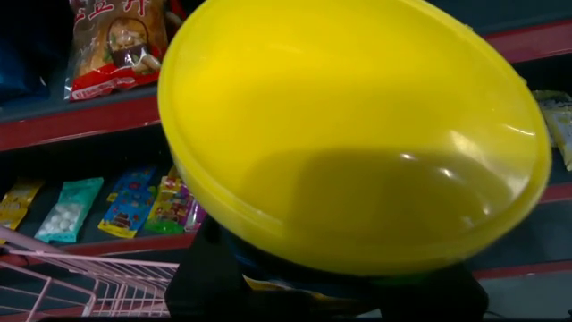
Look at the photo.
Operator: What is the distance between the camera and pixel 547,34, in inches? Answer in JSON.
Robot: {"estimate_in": 13.9}
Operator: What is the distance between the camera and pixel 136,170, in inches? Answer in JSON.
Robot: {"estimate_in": 34.1}
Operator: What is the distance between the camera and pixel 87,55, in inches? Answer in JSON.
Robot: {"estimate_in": 16.7}
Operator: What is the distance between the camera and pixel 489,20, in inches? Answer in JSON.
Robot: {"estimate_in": 14.4}
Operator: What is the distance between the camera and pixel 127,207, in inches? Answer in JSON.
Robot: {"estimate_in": 30.2}
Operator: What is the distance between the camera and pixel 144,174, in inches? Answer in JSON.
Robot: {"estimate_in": 33.4}
